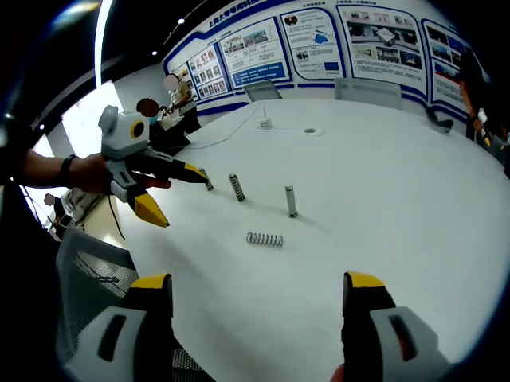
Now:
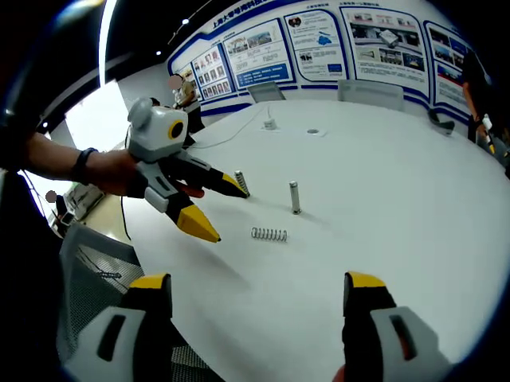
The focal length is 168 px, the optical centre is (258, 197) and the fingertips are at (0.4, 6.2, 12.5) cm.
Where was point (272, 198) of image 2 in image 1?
[268, 201]
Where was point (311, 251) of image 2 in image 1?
[308, 256]
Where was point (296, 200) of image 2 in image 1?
[291, 203]
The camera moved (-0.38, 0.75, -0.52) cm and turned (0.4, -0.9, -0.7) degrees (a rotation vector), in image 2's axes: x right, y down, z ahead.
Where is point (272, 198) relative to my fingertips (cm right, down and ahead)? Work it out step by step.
Match in image 1: (268, 201)
Lens distortion: small
Corrected for the turn = (268, 201) rotated by (-0.4, 0.9, 0.7) degrees = (271, 202)
Parallax in y = 202 − 198 = 4 px, too small to triangulate
Estimated depth ≈ 31.1 cm
Right of the camera = (x − centre x) × depth / focal length = (272 − 258) × 31.1 / 168 = 2.6 cm
Down from the camera = (y − centre y) × depth / focal length = (198 − 197) × 31.1 / 168 = 0.2 cm
From the fingertips = (right, down, depth) − fingertips = (2.6, 0.2, 31.1) − (0.4, 6.2, 12.5) = (2.2, -6.0, 18.6) cm
Between the fingers? no
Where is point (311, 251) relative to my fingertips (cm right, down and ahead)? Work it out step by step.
Match in image 1: (308, 256)
Lens distortion: small
Corrected for the turn = (308, 256) rotated by (-0.4, 0.9, 0.7) degrees = (310, 258)
Parallax in y = 258 − 251 = 7 px, too small to triangulate
Estimated depth ≈ 21.1 cm
Right of the camera ≈ 7.3 cm
Down from the camera ≈ 7.4 cm
From the fingertips = (right, down, depth) − fingertips = (7.3, 7.4, 21.1) − (0.4, 6.2, 12.5) = (6.9, 1.2, 8.6) cm
Between the fingers? no
